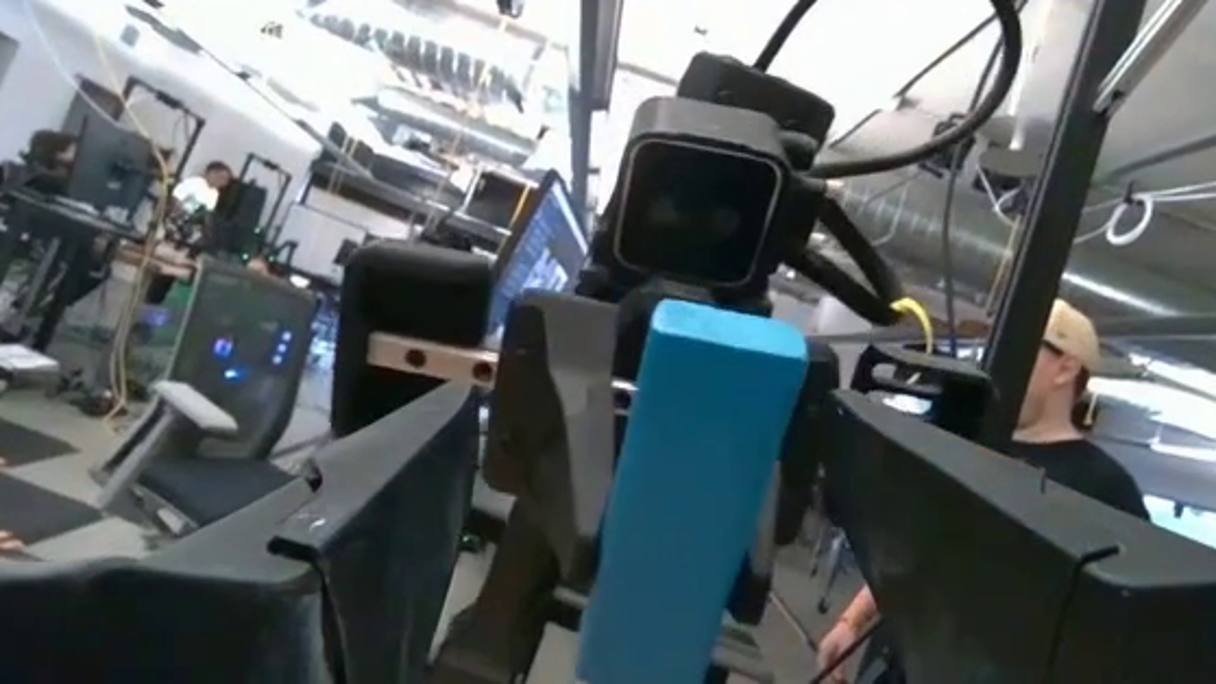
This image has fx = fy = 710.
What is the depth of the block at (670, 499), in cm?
11.7
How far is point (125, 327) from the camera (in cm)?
394.4
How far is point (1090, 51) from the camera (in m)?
0.665
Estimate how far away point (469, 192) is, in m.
5.070
